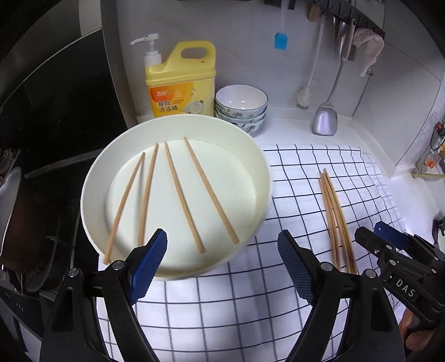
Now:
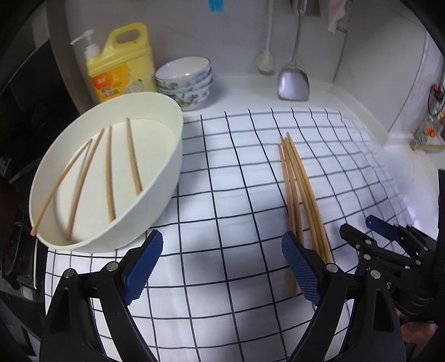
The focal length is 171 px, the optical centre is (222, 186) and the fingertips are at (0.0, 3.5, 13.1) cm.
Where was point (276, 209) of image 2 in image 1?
[322, 232]
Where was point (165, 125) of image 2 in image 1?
[230, 152]
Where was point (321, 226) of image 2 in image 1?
[350, 244]
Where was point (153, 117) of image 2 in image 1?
[216, 142]
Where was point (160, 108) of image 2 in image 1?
[230, 137]
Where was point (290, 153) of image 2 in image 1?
[327, 187]
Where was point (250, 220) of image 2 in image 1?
[306, 240]
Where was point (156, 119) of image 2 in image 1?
[220, 145]
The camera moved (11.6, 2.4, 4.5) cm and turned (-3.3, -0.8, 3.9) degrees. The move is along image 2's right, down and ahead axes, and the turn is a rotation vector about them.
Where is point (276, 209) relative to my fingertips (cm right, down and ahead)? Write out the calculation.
In image 1: (322, 232)
Lens distortion: too large to triangulate
Depth by eye ~ 21.8 cm
Right of the camera ~ 7.2 cm
Down from the camera ~ 3.1 cm
Offset = (right, down, depth) - fingertips = (7.2, 3.1, 21.8) - (0.0, 3.5, 13.1) = (7.2, -0.4, 8.7) cm
Between the fingers? no
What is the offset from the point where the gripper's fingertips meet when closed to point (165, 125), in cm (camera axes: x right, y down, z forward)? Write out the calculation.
In image 1: (230, 152)
Lens distortion: too large to triangulate
Depth by eye ~ 27.7 cm
Right of the camera ~ -10.2 cm
Down from the camera ~ -10.8 cm
Offset = (right, down, depth) - fingertips = (-10.2, -10.8, 27.7) - (0.0, 3.5, 13.1) = (-10.2, -14.3, 14.6) cm
Between the fingers? no
